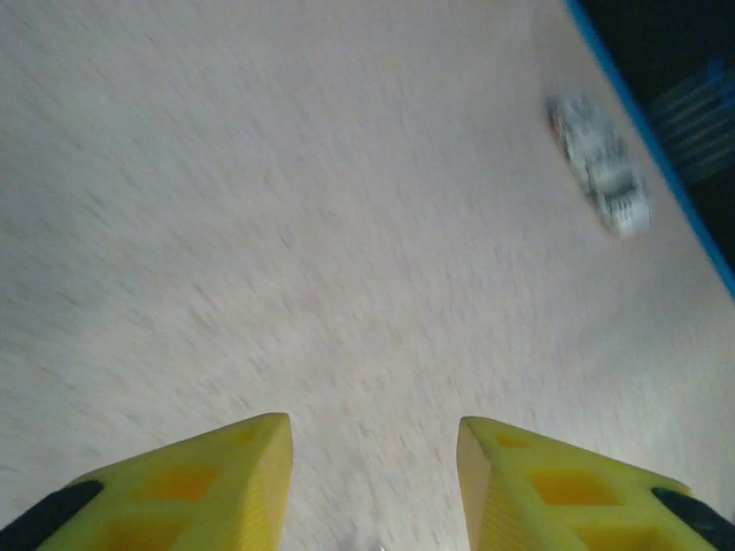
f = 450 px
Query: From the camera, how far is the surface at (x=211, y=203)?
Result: about 273 mm
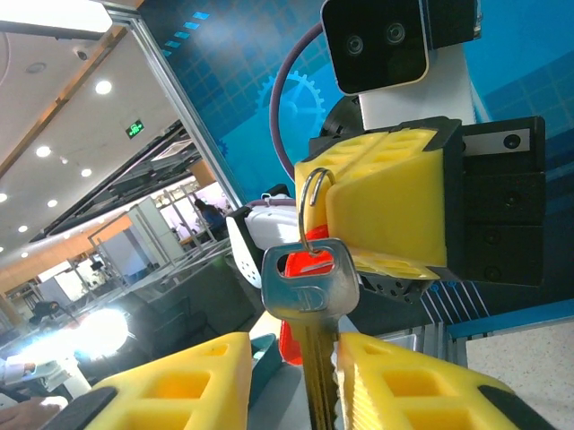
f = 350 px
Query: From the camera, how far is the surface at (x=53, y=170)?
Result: about 4073 mm
